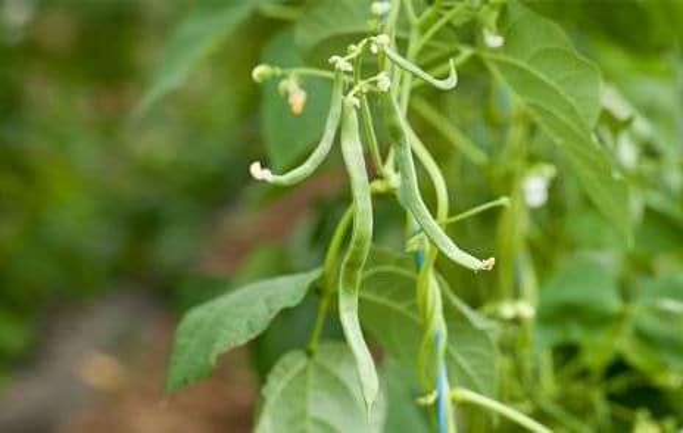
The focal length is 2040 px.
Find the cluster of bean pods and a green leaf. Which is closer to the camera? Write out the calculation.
Cluster of bean pods: pixel (362, 190), depth ≈ 79.3 cm
Green leaf: pixel (230, 324), depth ≈ 89.6 cm
Compare the depths: 79.3 < 89.6
Closer: cluster of bean pods
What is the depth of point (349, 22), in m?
0.963
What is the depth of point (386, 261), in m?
0.922
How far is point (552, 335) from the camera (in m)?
1.117
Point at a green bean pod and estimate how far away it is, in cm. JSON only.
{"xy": [356, 251], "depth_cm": 81.1}
